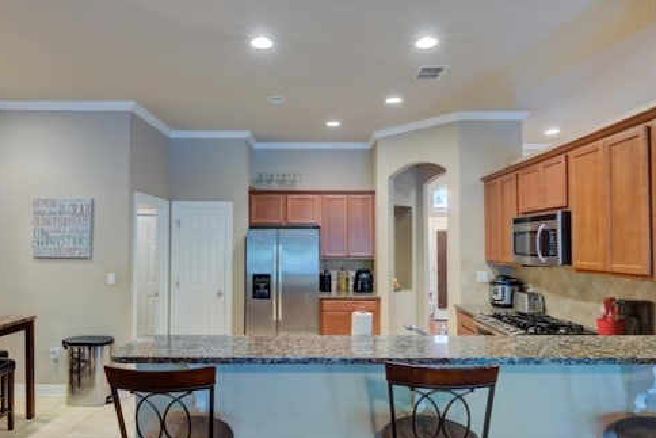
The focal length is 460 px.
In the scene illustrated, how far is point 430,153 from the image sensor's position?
5.27 metres

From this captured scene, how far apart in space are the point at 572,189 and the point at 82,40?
3.63 m

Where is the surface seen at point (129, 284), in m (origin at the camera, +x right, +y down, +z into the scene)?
(-1.99, 0.65, 4.47)

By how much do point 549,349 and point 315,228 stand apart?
3.70 metres

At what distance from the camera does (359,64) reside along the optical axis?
12.0ft

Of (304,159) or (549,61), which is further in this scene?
(304,159)

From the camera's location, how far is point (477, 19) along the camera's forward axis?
3.00 metres

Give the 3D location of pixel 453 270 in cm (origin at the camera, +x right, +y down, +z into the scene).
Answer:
(134, 56, 494)

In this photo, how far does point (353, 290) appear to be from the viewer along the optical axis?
6061 mm

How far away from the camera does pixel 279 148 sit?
633 centimetres

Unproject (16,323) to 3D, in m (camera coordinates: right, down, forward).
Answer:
(-2.51, 0.84, 3.56)

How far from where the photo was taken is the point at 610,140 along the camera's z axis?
294cm

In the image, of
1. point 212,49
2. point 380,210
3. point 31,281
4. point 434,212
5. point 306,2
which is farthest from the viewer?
point 434,212

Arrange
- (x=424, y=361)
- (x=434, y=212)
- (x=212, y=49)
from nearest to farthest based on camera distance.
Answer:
1. (x=424, y=361)
2. (x=212, y=49)
3. (x=434, y=212)

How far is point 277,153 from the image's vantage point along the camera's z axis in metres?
6.35

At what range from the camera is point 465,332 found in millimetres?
4535

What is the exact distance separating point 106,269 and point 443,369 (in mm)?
3814

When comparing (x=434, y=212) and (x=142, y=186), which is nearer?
(x=142, y=186)

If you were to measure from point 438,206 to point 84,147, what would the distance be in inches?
252

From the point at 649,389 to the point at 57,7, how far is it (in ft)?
12.4

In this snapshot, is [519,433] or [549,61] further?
[549,61]

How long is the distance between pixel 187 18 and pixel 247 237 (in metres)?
3.04

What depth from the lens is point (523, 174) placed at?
4068 mm
